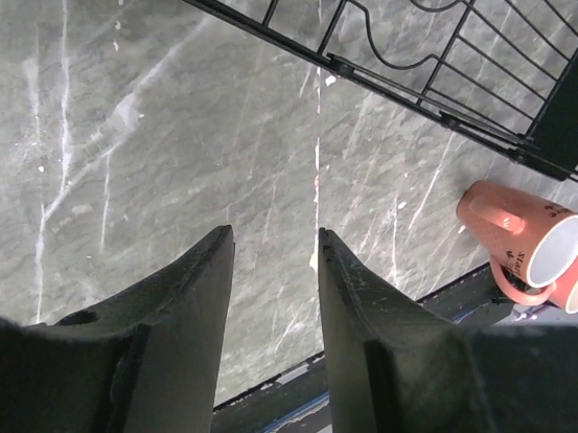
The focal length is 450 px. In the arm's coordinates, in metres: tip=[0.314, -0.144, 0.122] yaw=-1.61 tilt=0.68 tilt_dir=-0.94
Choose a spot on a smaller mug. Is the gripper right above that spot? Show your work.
Smaller mug: at (576, 289)
Spot straight below the gripper: (166, 130)
Gap right in the image ≈ 0.305 m
Gap up in the image ≈ -0.173 m
Image right, in the arm's axes = (cos(yaw), sin(yaw)) = (cos(-1.61), sin(-1.61)) = (-0.039, -0.999)
Image up, in the arm's axes = (-sin(yaw), cos(yaw)) = (0.999, -0.039)
Move = gap right × image right + gap up × image up = 0.305 × (-0.039, -0.999) + (-0.173) × (0.999, -0.039) = (-0.185, -0.298) m
New position = tip + move = (0.314, -0.144) + (-0.185, -0.298) = (0.129, -0.442) m
Distance to move = √((-0.185)² + (-0.298)²) = 0.351 m
Lined up (within 0.02 m)? 0.351 ≥ 0.02, so no
